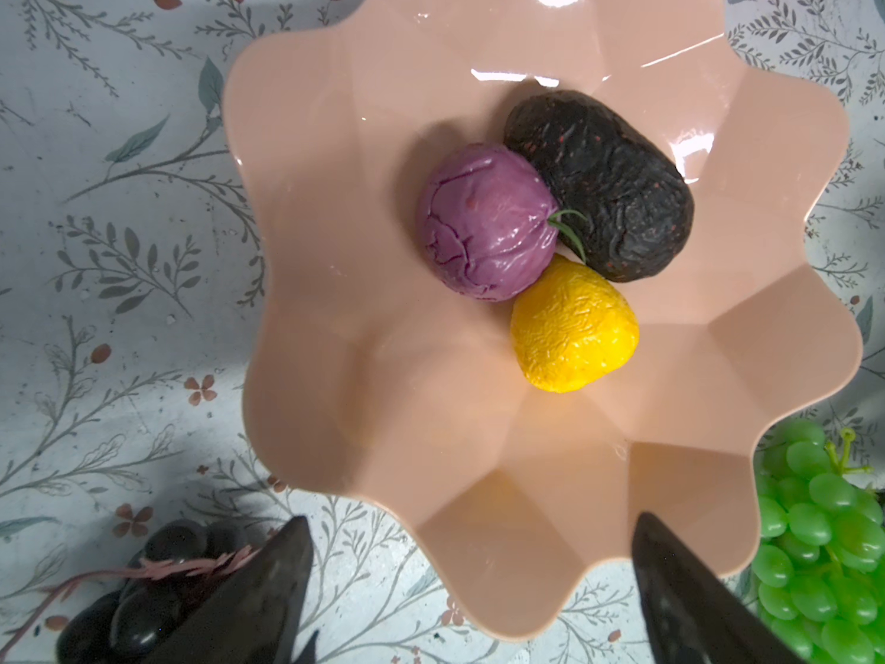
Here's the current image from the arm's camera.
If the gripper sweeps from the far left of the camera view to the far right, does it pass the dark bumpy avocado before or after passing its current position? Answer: After.
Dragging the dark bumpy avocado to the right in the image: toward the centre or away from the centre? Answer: Away from the centre.
